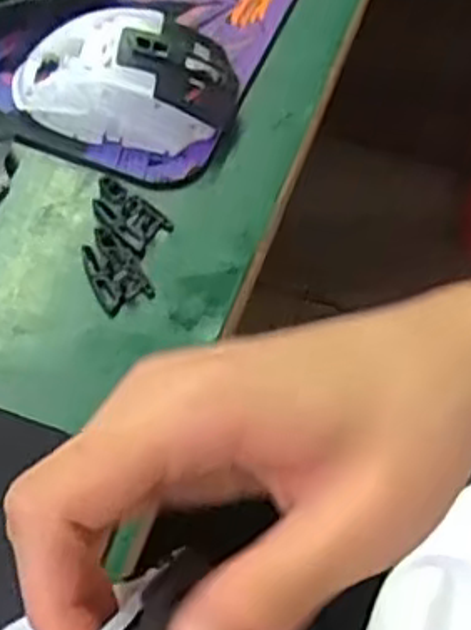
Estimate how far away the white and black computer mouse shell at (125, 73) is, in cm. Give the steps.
Edges: (14, 73), (238, 105)
True size ≈ 11.8 cm
Size in the image = sqrt((238 - 14)^2 + (105 - 73)^2) = 226 px
Focal length ≈ 950 px
Depth = focal length * true size / size in the image = 950 * 11.8 / 226 = 49.6 cm
